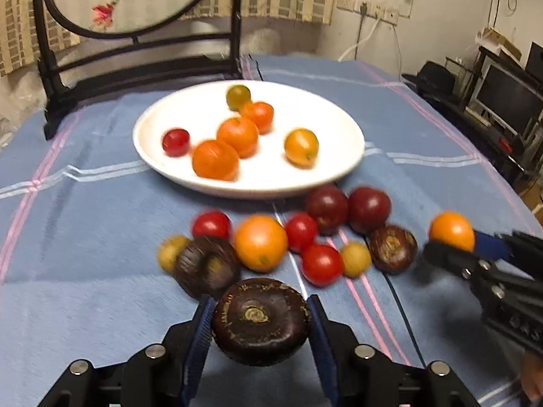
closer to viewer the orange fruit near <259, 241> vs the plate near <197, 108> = orange fruit
